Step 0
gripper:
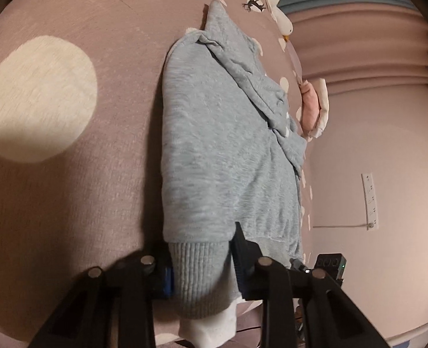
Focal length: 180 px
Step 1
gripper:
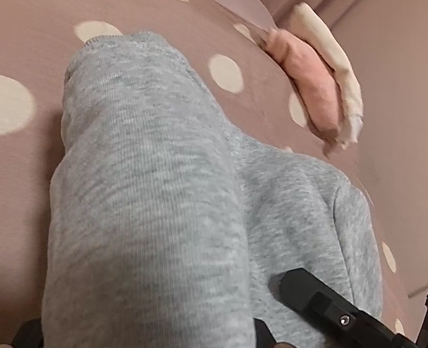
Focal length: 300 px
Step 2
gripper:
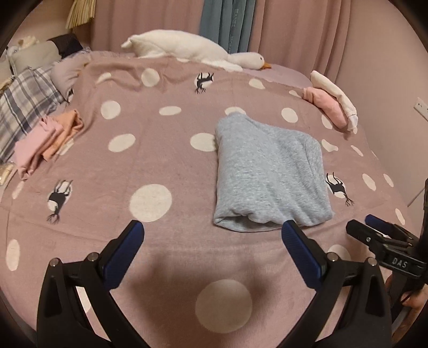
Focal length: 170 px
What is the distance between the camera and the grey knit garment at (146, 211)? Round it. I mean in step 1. 8 centimetres
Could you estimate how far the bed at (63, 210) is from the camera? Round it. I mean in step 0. 6 centimetres
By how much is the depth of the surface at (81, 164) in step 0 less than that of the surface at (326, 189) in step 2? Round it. 17 centimetres
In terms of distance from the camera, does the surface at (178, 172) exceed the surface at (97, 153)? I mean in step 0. yes
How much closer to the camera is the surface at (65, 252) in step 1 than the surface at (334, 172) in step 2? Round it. 27 centimetres
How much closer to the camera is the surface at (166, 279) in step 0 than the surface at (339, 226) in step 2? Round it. 16 centimetres
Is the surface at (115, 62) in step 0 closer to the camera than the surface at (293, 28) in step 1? yes
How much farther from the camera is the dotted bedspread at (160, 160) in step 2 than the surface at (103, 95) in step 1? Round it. 19 centimetres
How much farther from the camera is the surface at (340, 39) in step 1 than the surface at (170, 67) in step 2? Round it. 82 centimetres
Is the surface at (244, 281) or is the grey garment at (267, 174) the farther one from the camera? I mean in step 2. the grey garment at (267, 174)
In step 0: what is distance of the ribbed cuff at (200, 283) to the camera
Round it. 8 centimetres
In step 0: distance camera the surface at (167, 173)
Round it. 10 centimetres
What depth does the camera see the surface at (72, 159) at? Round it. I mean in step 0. 7 centimetres
